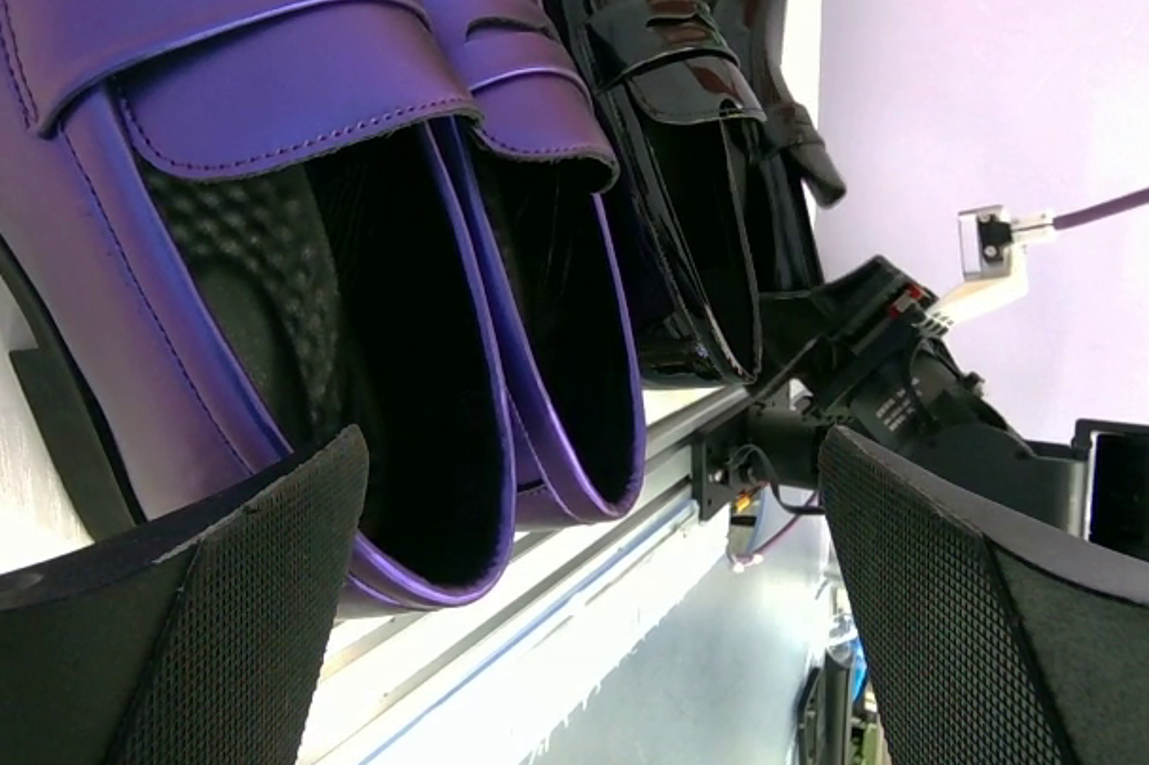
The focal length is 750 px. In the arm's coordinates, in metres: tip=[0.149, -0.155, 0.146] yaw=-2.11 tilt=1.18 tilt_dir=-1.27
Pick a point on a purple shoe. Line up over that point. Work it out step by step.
Purple shoe: pixel (250, 249)
Spot straight below the gripper: (272, 390)
Error right in the picture ≈ -0.002 m
Error up in the picture ≈ 0.038 m
Picture right, in the arm's axes = (cos(yaw), sin(yaw)) = (cos(-2.11), sin(-2.11)) = (-0.513, -0.858)
Picture up, in the arm's axes = (-sin(yaw), cos(yaw)) = (0.858, -0.513)
Move = error right × picture right + error up × picture up = -0.002 × (-0.513, -0.858) + 0.038 × (0.858, -0.513) = (0.034, -0.018) m
New position = tip + move = (0.149, -0.155) + (0.034, -0.018) = (0.183, -0.173) m
Distance to move = √(0.034² + (-0.018)²) = 0.038 m
Already lined up (within 0.02 m)? 0.038 ≥ 0.02, so no
